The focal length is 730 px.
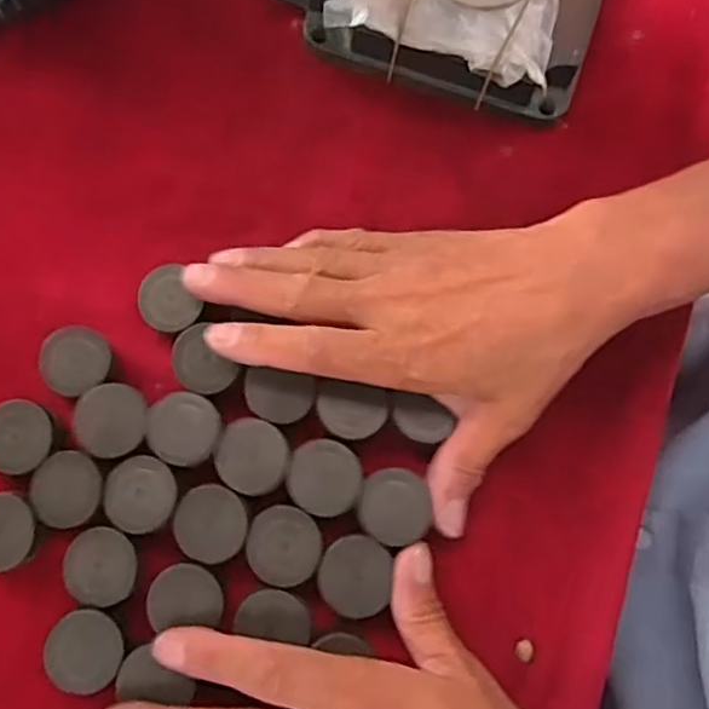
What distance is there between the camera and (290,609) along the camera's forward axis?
0.33 metres

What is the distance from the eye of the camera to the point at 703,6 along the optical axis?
0.40 m

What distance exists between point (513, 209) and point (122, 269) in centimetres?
20.1

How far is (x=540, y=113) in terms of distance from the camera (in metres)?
0.38

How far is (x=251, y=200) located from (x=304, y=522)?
16.2 centimetres

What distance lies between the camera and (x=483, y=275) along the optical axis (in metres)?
0.32

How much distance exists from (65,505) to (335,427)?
125mm

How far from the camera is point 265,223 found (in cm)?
37.0

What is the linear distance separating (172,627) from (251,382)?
108mm

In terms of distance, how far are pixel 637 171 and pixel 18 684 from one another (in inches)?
14.84

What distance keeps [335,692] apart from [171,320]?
0.17 m

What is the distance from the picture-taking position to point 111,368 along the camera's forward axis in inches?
13.84

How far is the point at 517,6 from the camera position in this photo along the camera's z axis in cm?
35.7

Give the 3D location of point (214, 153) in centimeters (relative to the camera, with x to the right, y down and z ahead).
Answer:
(-7.6, -11.0, 38.1)

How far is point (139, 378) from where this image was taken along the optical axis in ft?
1.17

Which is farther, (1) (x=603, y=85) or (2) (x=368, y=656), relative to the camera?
(1) (x=603, y=85)

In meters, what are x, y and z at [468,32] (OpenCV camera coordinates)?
(0.056, -0.162, 0.353)

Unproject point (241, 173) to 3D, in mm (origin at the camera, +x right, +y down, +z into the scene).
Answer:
(-61, -98, 379)

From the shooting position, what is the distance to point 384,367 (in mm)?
318
